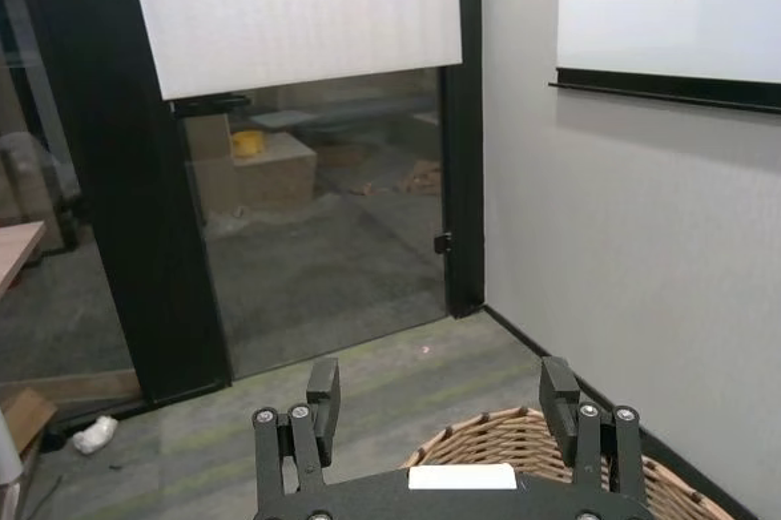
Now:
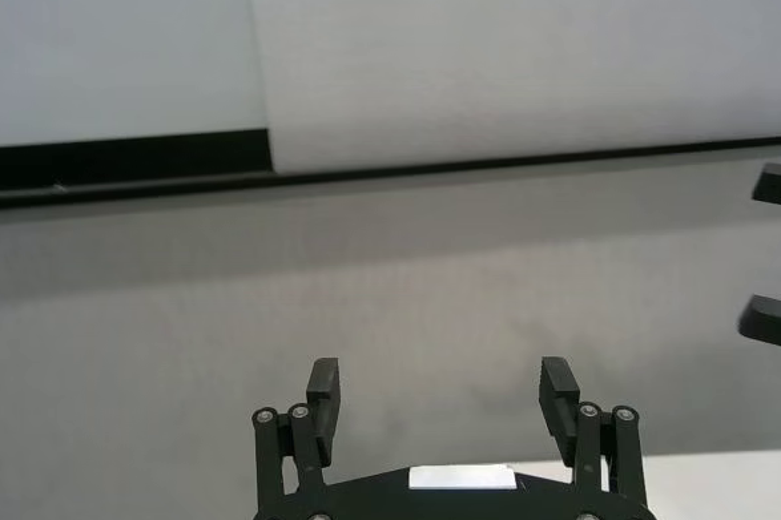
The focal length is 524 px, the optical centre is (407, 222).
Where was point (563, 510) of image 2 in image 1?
on the gripper
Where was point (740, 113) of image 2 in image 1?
out of view
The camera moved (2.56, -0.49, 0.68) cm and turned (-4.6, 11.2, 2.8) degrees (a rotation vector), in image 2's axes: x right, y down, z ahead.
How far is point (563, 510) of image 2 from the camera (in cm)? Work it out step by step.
In image 1: it moves with the camera, so can't triangulate
Depth by eye ~ 11.6 cm
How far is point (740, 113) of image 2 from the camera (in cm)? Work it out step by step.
In image 1: out of view, so can't triangulate
Depth by eye ~ 65.9 cm
